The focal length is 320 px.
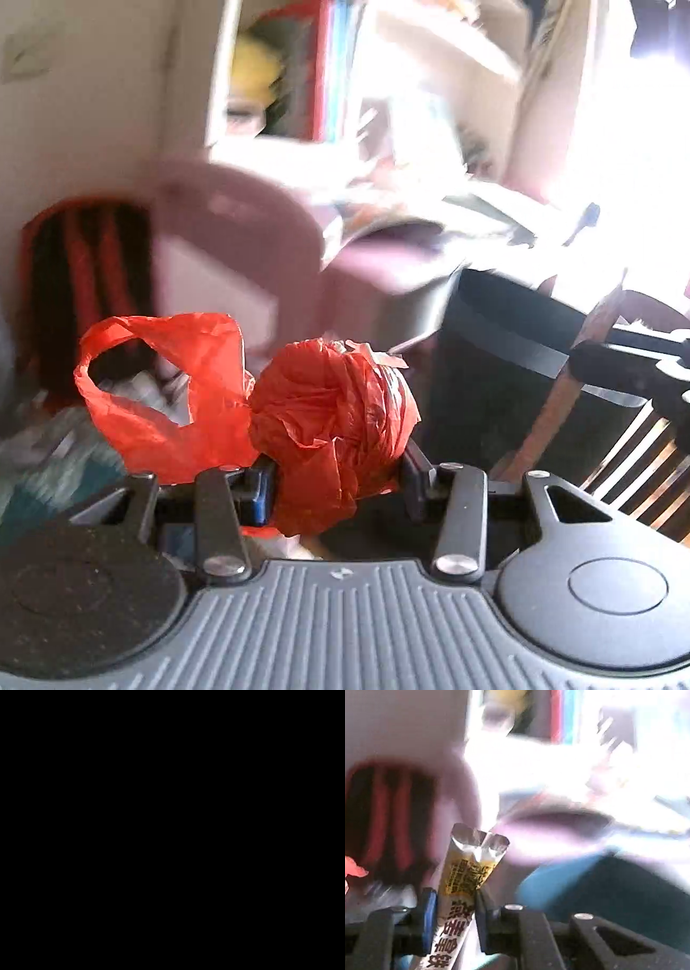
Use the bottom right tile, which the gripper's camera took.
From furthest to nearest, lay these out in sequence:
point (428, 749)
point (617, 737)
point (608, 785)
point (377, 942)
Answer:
point (617, 737)
point (428, 749)
point (608, 785)
point (377, 942)

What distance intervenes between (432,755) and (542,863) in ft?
1.89

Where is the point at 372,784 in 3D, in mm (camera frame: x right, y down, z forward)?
(-372, -119, 767)

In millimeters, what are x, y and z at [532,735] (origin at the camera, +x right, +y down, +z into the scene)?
(38, -221, 739)

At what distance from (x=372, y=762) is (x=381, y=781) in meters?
0.06

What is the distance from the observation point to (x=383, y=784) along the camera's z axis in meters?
0.77

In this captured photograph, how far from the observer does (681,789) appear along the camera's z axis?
0.78 metres

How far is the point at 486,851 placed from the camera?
0.12 metres

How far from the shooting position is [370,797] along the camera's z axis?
0.77m

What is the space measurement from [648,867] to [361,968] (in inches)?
16.25

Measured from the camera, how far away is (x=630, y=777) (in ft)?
1.95

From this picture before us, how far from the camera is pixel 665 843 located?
0.50m

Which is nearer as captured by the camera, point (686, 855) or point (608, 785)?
point (686, 855)

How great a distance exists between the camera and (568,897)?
15.92 inches

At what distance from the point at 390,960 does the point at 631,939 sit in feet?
0.20

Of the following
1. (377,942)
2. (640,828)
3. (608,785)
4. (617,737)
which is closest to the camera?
(377,942)

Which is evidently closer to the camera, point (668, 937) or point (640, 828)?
point (668, 937)

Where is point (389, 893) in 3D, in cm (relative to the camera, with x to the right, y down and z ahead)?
(-34.2, 17.6, 81.0)

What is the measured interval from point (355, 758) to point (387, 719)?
0.456 feet

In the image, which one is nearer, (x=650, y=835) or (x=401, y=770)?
(x=650, y=835)

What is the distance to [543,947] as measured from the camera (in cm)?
7.6

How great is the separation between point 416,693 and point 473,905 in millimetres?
798

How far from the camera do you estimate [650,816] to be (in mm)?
555
